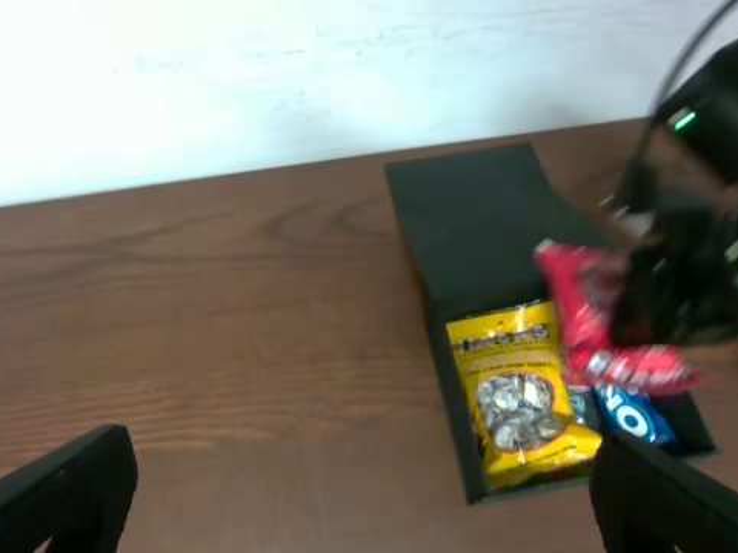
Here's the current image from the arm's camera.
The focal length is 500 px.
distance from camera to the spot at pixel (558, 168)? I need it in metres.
0.658 m
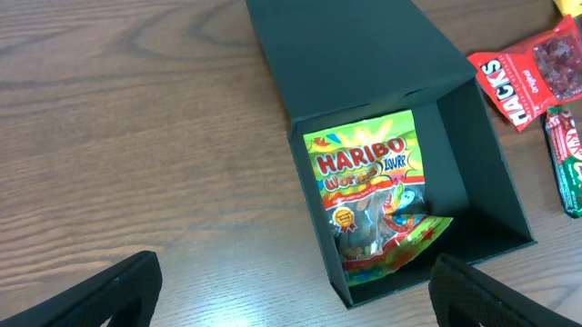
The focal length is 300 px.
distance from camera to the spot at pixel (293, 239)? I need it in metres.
0.350 m
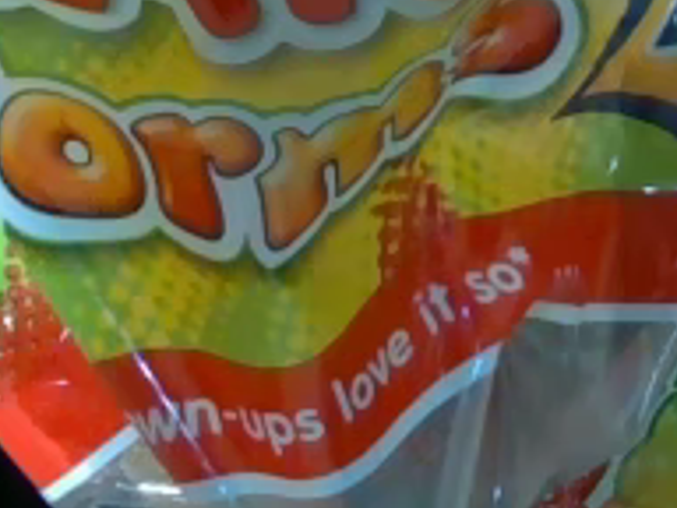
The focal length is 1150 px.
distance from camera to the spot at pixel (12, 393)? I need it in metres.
0.095 m
